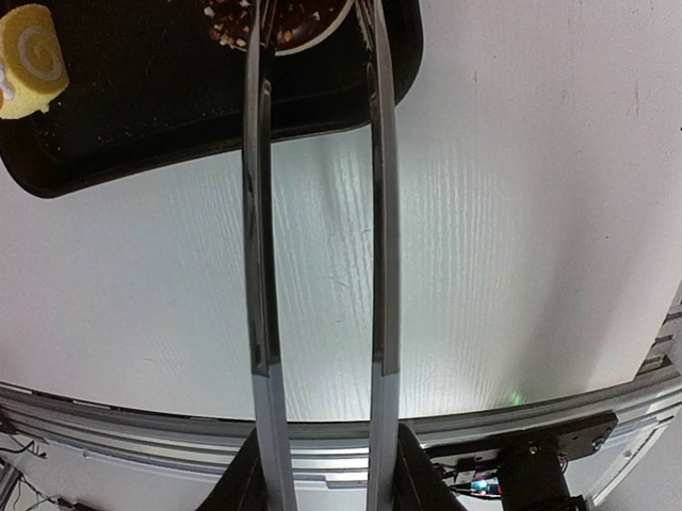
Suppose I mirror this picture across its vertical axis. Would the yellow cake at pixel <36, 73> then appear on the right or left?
right
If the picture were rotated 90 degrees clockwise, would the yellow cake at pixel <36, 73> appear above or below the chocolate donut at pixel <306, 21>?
above
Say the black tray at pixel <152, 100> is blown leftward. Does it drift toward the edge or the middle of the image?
the edge
